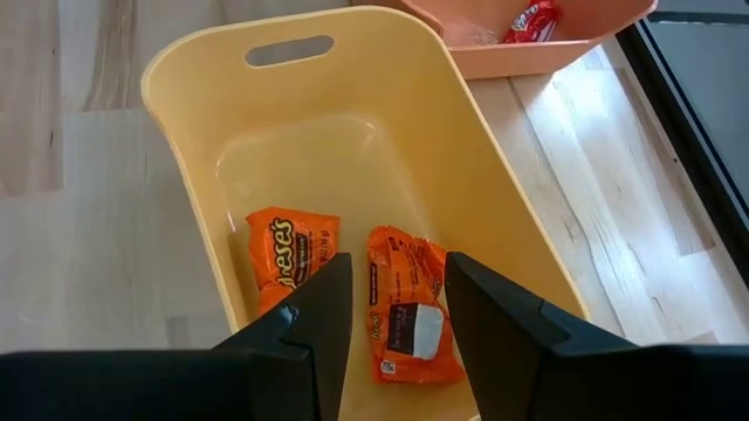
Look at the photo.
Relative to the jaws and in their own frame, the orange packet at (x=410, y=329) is 10mm to the right, 78mm down and 74mm forward.
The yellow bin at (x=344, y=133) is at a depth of 252mm.
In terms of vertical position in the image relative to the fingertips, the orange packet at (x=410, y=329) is further down.
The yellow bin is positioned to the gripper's left.
